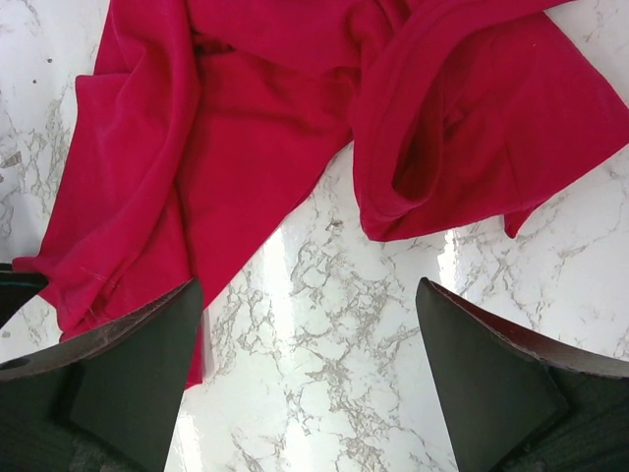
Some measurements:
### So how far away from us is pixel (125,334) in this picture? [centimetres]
About 9.2cm.

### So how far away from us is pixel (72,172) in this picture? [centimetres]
About 30.8cm.

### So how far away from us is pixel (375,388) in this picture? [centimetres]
About 28.8cm.

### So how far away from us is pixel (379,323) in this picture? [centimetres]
About 27.7cm.

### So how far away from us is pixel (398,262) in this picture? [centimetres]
About 26.5cm.

